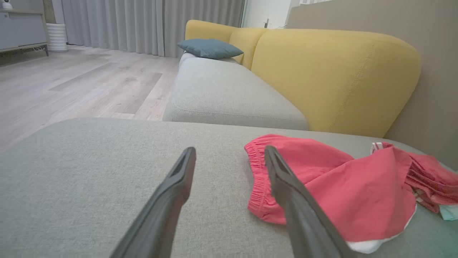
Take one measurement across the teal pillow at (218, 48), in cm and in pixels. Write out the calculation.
True size ≈ 57.2 cm
Opposite edges: (181, 48), (239, 49)
Size in pixels = √((239 - 181)² + (49 - 48)²) = 58 px
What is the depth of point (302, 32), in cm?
94.5
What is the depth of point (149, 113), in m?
1.240
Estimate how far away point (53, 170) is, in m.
0.239
